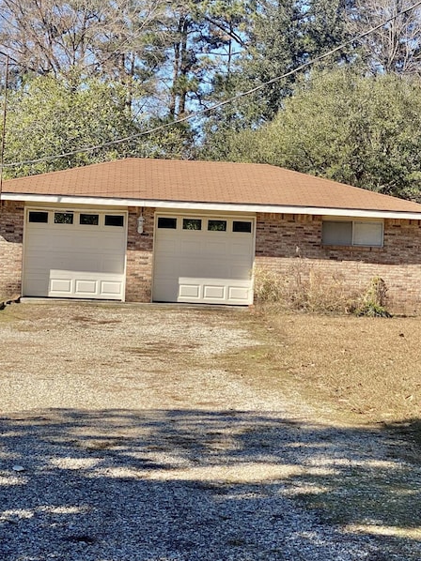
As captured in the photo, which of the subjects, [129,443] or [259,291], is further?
[259,291]

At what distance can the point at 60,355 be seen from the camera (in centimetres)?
1112

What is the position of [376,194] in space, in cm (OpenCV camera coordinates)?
(433, -225, 2097)

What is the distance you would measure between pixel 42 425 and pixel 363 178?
21387 millimetres

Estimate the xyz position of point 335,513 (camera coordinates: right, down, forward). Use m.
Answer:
(0.74, 1.38, 4.77)

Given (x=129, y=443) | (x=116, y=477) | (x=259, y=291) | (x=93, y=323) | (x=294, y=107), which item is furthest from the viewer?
(x=294, y=107)

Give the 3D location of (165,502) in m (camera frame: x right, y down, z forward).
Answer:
(-0.27, 1.34, 4.84)

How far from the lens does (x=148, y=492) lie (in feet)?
16.5

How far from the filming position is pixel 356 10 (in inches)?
1704

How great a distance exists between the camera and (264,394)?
8751 mm

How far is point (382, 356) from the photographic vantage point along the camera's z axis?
1149 centimetres

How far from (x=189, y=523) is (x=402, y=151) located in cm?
2284

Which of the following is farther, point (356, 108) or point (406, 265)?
point (356, 108)

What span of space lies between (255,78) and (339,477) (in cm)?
3480

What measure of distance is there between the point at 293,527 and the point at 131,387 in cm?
454

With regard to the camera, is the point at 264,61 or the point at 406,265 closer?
the point at 406,265

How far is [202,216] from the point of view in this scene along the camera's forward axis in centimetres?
1964

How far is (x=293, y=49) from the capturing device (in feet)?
129

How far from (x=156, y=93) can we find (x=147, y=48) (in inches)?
88.9

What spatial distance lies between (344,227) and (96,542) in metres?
16.2

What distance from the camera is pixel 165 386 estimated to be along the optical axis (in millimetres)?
9050

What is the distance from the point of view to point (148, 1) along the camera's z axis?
37.4m

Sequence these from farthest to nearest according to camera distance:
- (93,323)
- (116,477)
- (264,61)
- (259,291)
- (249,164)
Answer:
(264,61)
(249,164)
(259,291)
(93,323)
(116,477)
